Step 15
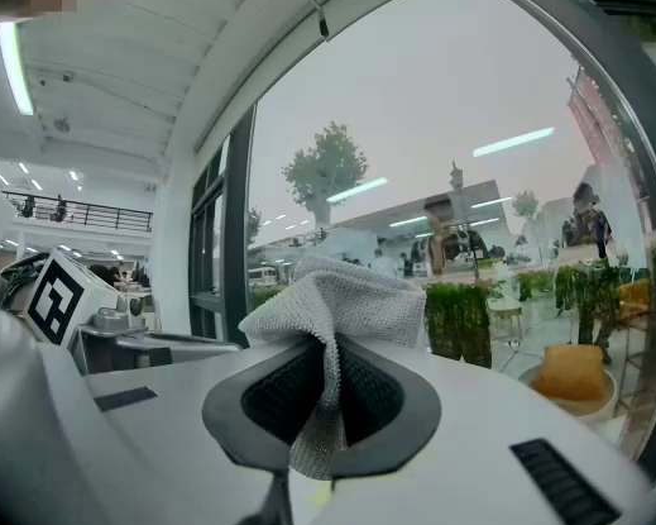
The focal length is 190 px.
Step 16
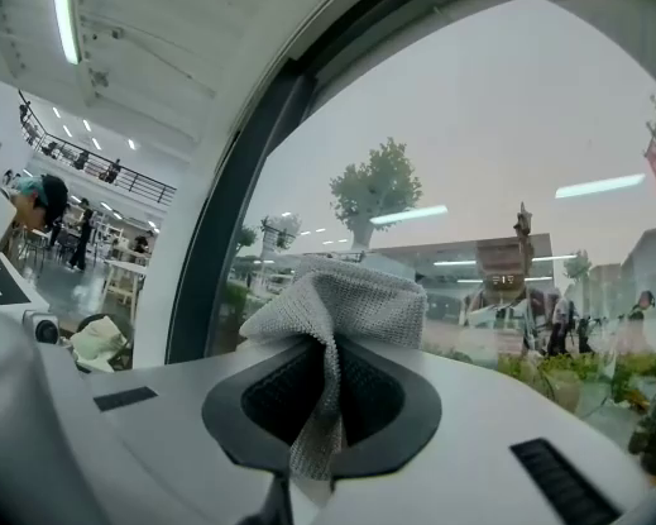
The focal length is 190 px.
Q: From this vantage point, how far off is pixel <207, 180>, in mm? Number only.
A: 1415
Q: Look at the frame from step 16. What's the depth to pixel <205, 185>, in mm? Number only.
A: 1406
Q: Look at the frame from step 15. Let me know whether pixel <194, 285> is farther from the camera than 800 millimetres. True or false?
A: true
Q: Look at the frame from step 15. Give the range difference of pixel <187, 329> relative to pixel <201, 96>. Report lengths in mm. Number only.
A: 465
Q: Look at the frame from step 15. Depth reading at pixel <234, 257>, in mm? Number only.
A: 1029
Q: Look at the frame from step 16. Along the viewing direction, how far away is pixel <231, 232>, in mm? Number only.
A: 681
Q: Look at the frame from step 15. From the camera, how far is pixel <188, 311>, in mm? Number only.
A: 1581
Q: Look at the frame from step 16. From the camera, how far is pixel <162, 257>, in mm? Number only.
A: 1250
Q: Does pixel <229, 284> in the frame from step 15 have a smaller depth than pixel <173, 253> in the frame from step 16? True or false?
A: true
